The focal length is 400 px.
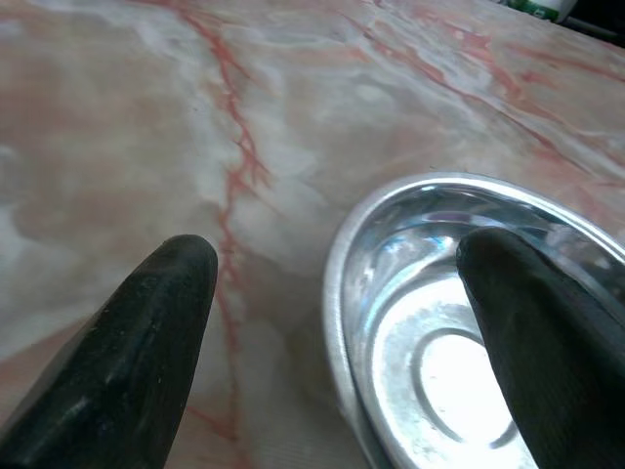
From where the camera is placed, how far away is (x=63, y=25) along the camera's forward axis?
0.247 metres

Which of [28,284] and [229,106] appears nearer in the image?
[28,284]

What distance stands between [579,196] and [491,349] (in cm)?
24.6

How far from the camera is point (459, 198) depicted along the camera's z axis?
0.152m

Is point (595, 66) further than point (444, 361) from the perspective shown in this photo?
Yes

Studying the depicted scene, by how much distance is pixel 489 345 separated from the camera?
0.291ft

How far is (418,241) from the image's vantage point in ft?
0.542

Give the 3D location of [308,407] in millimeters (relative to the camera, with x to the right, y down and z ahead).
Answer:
(-2, 62, 137)

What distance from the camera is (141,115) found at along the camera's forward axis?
0.212 meters

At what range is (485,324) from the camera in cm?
9.0

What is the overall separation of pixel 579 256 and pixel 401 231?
6.7 centimetres

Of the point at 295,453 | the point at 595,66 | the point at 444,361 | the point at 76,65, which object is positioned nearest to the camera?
the point at 295,453

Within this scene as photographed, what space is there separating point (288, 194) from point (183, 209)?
0.052 meters

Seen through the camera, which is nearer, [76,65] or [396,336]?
[396,336]

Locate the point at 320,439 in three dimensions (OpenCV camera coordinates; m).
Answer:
(0.002, 0.070, 0.132)

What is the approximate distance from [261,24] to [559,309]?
320 millimetres

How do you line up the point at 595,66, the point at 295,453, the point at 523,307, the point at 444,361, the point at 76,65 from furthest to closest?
the point at 595,66
the point at 76,65
the point at 444,361
the point at 295,453
the point at 523,307

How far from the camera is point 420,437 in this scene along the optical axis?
0.140m

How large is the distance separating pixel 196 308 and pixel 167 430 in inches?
0.94

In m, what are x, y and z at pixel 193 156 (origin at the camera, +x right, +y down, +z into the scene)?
(-0.062, -0.038, 0.201)

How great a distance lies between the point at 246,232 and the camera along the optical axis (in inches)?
7.04

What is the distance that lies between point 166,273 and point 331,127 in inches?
7.52

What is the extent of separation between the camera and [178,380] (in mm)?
75
